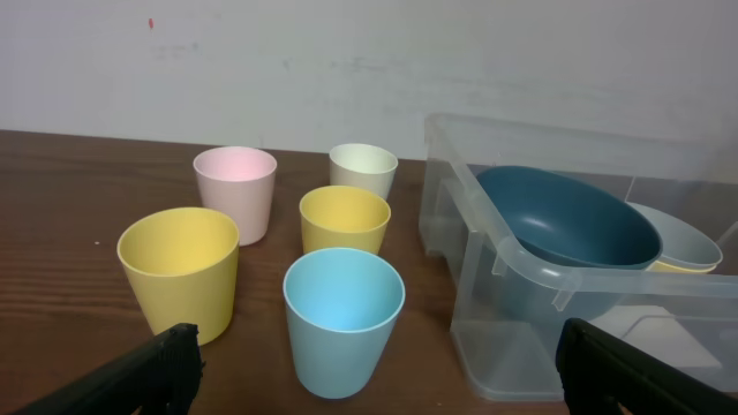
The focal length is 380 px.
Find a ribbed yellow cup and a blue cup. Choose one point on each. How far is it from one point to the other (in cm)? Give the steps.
Ribbed yellow cup: pixel (178, 247), depth ≈ 29.3 cm
Blue cup: pixel (344, 287), depth ≈ 27.7 cm
Difference in the image plane ≈ 13.5 cm
Depth difference = 29.3 - 27.7 = 1.6 cm
Straight-line distance = sqrt(difference in the image plane^2 + depth difference^2) = sqrt(13.5^2 + 1.6^2) = 13.6 cm
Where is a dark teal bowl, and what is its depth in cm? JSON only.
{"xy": [572, 224], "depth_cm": 40.1}
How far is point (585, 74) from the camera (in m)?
0.589
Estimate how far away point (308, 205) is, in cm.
32.7
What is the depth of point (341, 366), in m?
0.228
